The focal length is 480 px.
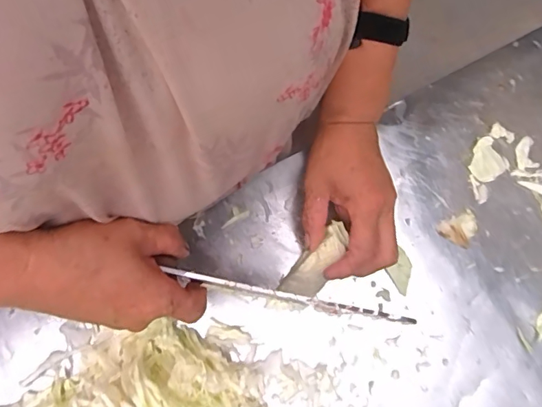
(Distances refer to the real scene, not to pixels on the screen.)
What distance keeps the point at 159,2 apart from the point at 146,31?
14 mm

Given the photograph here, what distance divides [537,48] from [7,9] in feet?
1.755

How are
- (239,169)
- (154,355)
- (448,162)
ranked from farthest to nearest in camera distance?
1. (448,162)
2. (154,355)
3. (239,169)

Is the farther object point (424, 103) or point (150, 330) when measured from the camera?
point (424, 103)

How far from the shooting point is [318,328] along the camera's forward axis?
448 millimetres

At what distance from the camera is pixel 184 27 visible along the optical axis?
0.181 m

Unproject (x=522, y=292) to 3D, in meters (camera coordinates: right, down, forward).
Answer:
(0.239, 0.082, 0.452)

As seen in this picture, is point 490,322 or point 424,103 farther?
point 424,103

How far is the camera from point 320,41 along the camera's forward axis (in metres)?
0.240

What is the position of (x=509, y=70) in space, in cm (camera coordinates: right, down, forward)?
(26.4, -14.8, 49.9)

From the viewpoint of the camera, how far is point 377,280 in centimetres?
45.3

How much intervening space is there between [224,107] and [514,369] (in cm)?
37.6

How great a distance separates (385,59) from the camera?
14.46 inches

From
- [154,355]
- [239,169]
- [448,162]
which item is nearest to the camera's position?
[239,169]

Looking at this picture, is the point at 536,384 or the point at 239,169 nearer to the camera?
the point at 239,169

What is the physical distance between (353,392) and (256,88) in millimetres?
317

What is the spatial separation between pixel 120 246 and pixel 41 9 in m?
0.187

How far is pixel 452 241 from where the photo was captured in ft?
1.510

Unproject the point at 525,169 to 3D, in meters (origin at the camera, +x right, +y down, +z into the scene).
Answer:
(0.261, -0.037, 0.472)

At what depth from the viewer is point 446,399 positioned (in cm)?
43.9

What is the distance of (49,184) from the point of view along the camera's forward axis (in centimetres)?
23.3

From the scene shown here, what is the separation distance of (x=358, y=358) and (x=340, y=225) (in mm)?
126

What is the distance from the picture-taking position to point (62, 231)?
30.8cm
